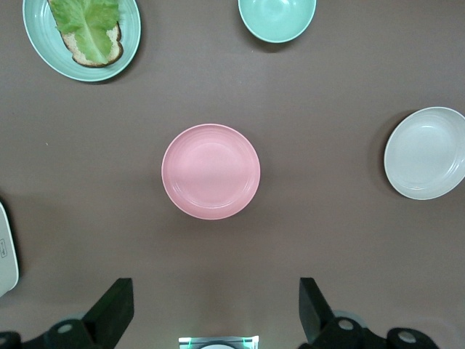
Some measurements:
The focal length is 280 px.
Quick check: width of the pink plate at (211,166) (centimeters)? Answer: 19.7
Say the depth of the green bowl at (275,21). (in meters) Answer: 0.521
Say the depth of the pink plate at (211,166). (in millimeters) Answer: 585
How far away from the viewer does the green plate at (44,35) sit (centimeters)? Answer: 50.8
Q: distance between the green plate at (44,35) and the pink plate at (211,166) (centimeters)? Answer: 38.6
